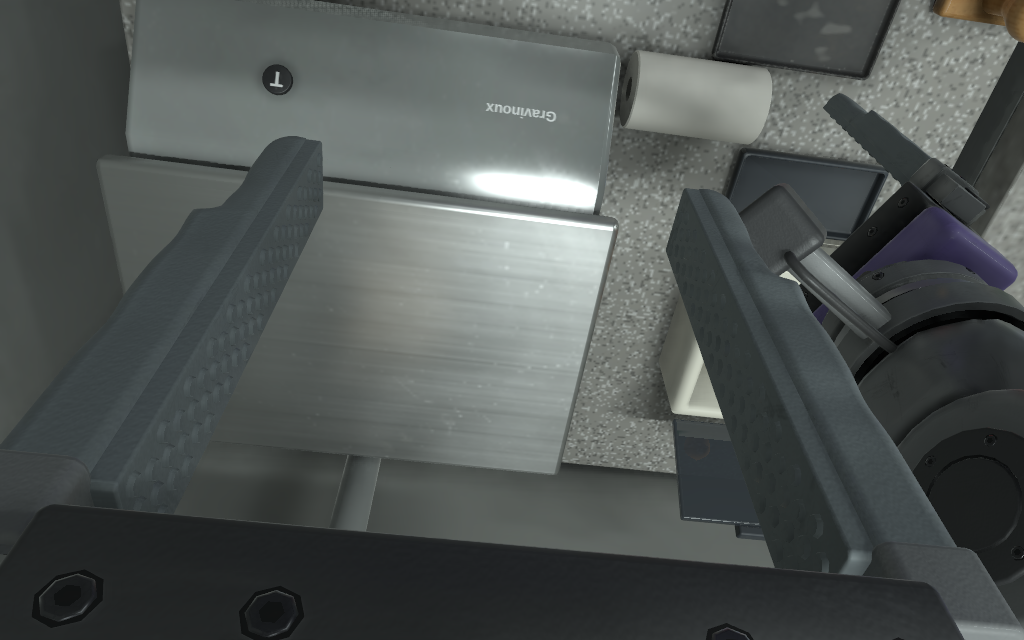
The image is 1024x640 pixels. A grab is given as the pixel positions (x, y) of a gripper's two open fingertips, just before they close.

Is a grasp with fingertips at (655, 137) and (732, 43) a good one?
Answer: Yes

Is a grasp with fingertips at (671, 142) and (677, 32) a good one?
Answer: Yes

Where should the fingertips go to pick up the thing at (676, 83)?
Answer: [[678, 141], [706, 39]]

